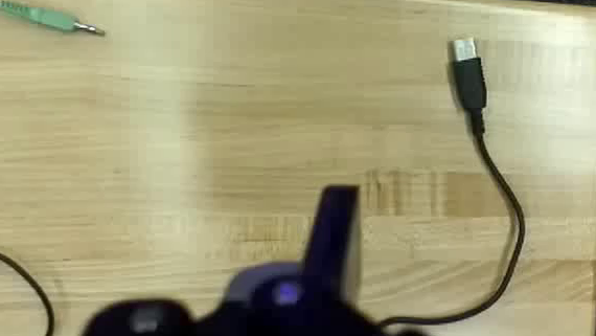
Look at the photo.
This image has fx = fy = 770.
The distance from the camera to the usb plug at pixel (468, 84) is 43 cm.
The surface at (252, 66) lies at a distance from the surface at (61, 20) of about 10 cm.
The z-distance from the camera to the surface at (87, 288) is 44 cm.
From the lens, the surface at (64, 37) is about 42 cm away.
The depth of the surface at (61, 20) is 42 cm.
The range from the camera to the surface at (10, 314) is 44 cm.
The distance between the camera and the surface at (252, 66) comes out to 43 cm.
